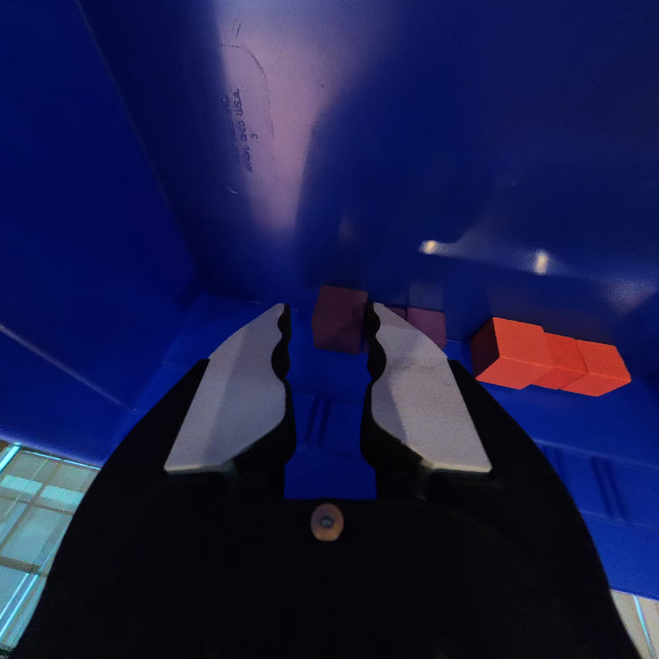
Q1. Does the camera see the blue box seen at 107,214 at a greater distance than pixel 606,77? True or false?
A1. true

Q2. Find the depth of the purple cube seen at 337,322.
A2. 132 mm

Q3. between pixel 350,274 and pixel 212,12 which is further from camera
A3. pixel 350,274

Q4. Give the depth of pixel 171,264 relative to the camera.
A4. 135 mm

Q5. What's the camera depth reading for pixel 611,392?
A5. 150 mm

Q6. From the camera, how far is pixel 200,406?
A6. 75 mm

